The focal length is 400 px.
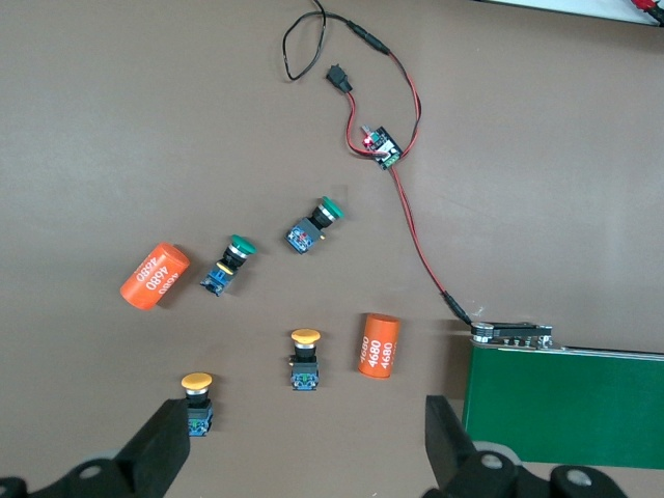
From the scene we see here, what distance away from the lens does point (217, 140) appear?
535 millimetres

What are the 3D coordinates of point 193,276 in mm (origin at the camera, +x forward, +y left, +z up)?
(549, 194, -32)

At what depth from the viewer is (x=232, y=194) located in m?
0.543

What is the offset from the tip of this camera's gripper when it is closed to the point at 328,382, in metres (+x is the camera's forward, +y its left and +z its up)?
(0.409, 0.000, -0.122)

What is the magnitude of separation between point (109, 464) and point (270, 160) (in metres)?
0.472

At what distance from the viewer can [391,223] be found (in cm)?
55.8

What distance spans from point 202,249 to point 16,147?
27.1cm

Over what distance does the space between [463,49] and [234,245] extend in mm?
406

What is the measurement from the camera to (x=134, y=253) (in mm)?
541

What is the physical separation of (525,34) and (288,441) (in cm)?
65.9

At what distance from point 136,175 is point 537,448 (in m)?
0.640

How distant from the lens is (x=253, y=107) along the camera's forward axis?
53.4cm

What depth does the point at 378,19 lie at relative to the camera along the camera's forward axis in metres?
0.534

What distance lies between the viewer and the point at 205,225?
21.42 inches

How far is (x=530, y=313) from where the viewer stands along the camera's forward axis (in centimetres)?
58.1

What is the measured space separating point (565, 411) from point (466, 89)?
44.9 cm

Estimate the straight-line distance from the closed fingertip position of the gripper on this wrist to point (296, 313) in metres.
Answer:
0.401

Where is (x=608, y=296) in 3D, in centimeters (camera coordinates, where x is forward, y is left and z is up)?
(58.5, -40.1, -6.3)

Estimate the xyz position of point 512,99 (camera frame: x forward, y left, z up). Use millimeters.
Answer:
(553, -245, 214)

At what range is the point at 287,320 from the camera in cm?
56.2

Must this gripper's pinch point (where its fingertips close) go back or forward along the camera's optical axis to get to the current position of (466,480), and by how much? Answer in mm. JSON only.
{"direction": "back", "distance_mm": 68}

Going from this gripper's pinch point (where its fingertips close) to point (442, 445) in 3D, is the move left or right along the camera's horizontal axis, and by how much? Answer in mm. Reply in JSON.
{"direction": "right", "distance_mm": 44}

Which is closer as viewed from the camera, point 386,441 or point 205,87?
point 205,87

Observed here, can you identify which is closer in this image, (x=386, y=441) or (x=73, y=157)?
(x=73, y=157)
